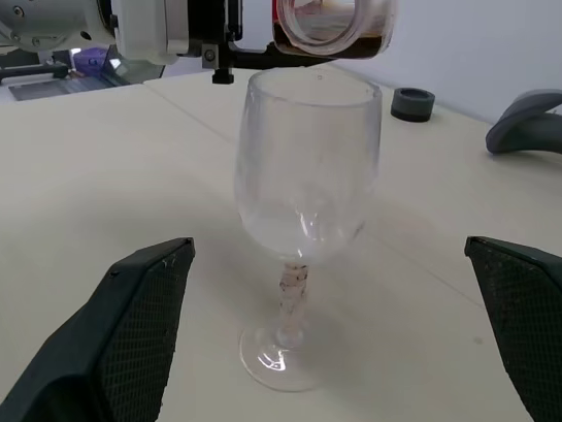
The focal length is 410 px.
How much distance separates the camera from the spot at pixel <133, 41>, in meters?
Its depth is about 0.19 meters.
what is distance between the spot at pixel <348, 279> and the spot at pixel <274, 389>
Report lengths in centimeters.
About 11 centimeters apart.
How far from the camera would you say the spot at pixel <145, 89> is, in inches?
28 inches.
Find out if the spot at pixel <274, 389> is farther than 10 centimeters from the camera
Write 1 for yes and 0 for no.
1
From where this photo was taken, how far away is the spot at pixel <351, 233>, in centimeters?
I'd say 20 centimeters.
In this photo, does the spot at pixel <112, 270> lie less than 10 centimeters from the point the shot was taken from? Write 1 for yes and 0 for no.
1
